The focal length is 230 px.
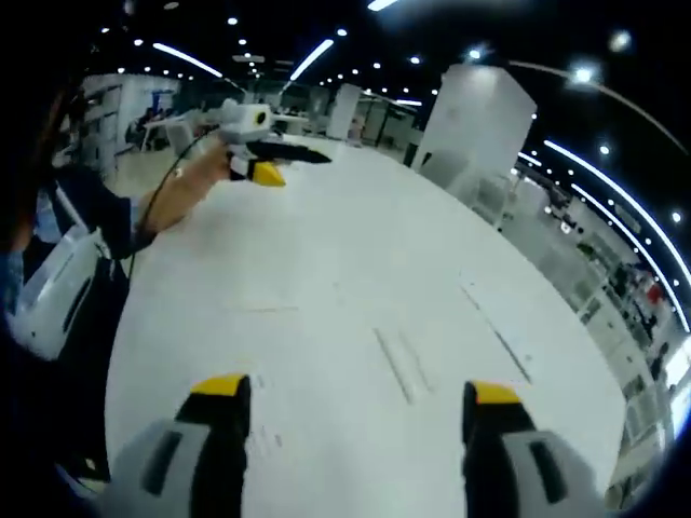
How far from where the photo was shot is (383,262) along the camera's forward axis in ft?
1.332

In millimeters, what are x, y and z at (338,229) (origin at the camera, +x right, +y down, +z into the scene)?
(-30, -90, 453)

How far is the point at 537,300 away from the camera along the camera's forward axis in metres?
0.494

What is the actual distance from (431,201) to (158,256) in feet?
2.918

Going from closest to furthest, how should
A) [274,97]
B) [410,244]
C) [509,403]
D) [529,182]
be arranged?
[509,403]
[410,244]
[529,182]
[274,97]

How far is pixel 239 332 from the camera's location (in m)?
0.226

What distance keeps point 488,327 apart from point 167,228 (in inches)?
24.12

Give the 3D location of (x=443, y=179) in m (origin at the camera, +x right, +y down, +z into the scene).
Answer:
(0.676, -0.709, 1.513)

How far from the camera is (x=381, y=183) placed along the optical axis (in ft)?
2.659

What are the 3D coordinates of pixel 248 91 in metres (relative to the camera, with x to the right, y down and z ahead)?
(-2.502, -4.382, 3.680)

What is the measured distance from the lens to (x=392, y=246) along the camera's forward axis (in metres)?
0.460

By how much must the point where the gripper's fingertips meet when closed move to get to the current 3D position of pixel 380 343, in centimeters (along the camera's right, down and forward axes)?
(2.2, 3.1, 14.2)

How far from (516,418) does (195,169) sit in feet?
1.546

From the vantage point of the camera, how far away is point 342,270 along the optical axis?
14.13 inches

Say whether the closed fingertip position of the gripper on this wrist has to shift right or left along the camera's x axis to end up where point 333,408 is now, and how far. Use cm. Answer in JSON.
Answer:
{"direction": "left", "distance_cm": 3.1}

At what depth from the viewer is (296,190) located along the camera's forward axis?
0.555 meters

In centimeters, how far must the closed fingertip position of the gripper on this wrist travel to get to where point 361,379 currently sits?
11.5

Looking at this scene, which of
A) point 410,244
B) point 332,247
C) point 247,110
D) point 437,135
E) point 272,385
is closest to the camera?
point 272,385

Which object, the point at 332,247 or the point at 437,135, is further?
the point at 437,135

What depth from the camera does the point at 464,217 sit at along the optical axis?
32.68 inches

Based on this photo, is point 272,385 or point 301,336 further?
point 301,336

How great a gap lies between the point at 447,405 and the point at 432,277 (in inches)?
9.72

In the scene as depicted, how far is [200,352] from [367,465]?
7.95 inches

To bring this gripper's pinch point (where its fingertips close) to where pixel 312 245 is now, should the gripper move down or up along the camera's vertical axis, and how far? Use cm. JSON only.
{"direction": "up", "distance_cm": 10.4}

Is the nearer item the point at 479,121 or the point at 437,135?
the point at 479,121

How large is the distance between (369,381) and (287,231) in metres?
0.294

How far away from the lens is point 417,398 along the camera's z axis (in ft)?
0.726
